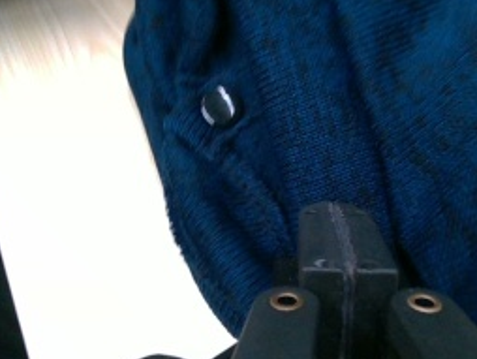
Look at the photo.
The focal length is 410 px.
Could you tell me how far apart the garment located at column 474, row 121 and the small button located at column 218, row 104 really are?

0.086 meters

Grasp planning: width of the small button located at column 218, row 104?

0.013 meters

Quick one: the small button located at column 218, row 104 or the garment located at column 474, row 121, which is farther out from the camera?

the small button

